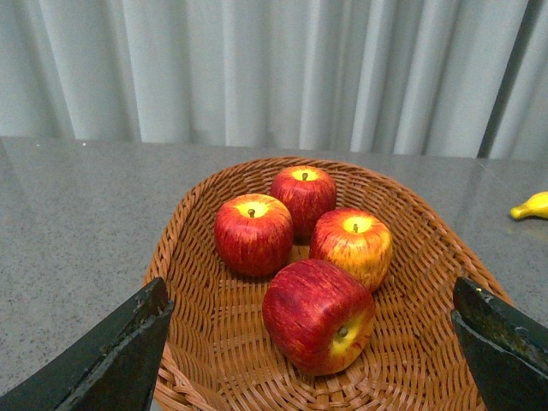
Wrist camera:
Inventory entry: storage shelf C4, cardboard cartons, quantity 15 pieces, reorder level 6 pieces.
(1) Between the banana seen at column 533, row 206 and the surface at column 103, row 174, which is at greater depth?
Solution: the surface at column 103, row 174
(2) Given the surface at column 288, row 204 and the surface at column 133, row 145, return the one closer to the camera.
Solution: the surface at column 288, row 204
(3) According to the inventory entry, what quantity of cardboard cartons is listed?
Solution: The listed quantity is 15 pieces.
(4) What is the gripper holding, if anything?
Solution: Nothing, it looks empty
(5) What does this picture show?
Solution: A brown wicker basket holding four red and yellow apples sits on a grey surface in front of a pale curtain, with part of a yellow banana at the right edge and dark gripper fingers in the lower corners.
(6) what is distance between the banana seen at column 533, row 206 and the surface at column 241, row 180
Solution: about 14.7 inches
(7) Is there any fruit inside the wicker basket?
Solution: Yes, there are apples in the basket.
